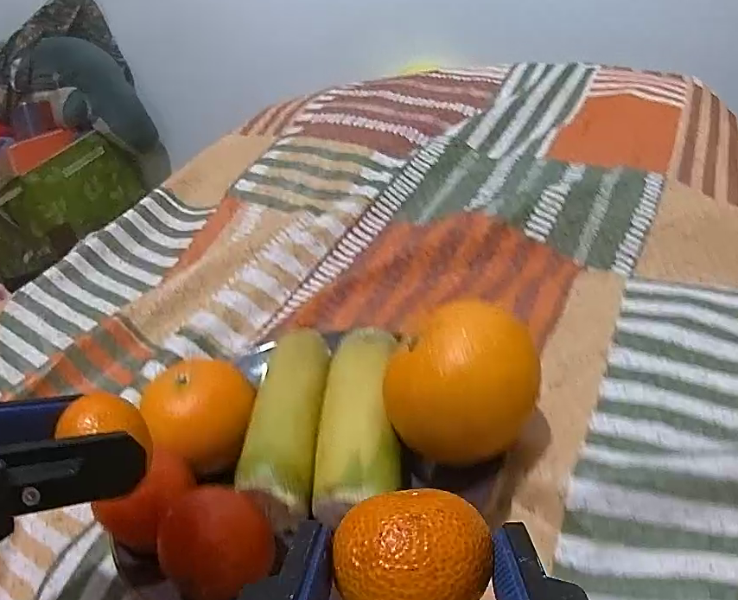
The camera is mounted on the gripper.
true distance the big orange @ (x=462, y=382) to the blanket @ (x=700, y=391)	13.9 cm
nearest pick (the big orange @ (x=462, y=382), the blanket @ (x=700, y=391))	The big orange
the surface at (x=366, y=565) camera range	10.0 cm
